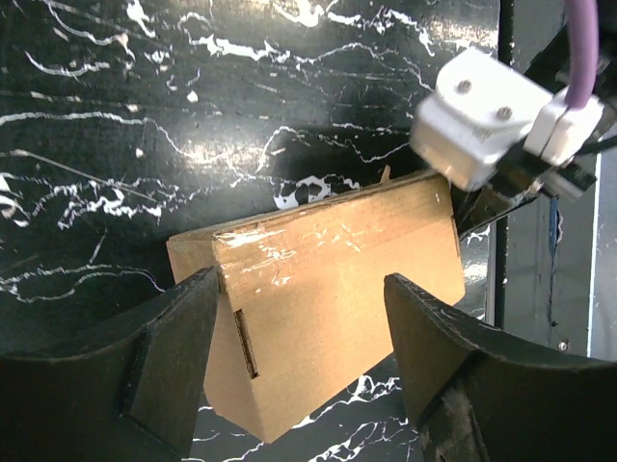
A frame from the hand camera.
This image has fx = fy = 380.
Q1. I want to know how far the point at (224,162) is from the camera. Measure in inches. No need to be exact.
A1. The point at (224,162) sits about 10 in away.

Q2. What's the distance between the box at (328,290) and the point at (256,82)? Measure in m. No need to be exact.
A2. I get 0.15 m.

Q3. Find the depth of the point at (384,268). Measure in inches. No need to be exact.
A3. It's roughly 9 in from the lens.

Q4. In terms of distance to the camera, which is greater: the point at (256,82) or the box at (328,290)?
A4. I think the point at (256,82).

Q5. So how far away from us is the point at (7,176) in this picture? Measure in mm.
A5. Somewhere near 207 mm.

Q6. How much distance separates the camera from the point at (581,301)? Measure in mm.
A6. The point at (581,301) sits about 390 mm away.

